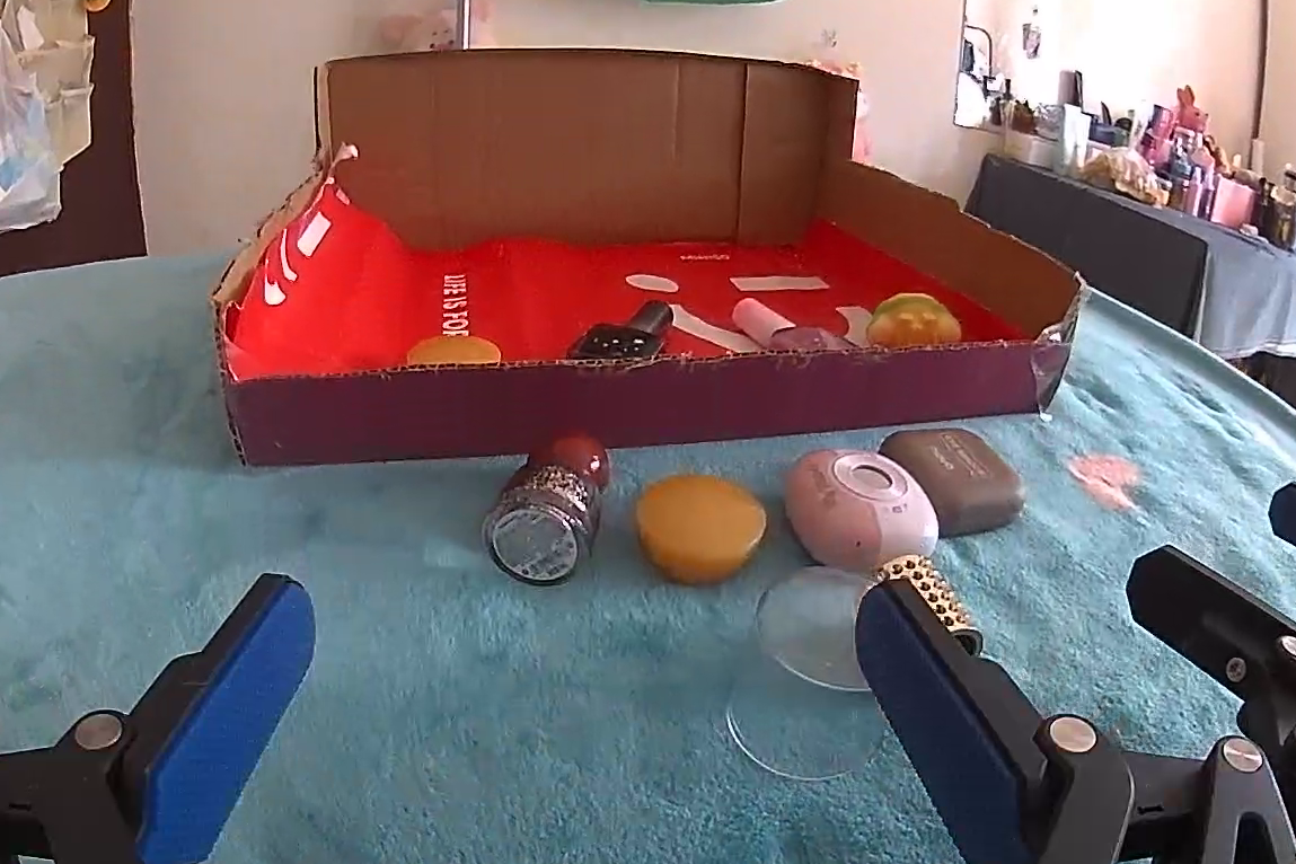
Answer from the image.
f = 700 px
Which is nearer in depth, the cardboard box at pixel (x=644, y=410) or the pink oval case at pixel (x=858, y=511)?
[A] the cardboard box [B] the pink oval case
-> B
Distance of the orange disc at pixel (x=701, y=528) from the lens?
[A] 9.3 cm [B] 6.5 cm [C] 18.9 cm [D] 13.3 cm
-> C
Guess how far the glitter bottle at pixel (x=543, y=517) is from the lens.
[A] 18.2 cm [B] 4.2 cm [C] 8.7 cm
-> A
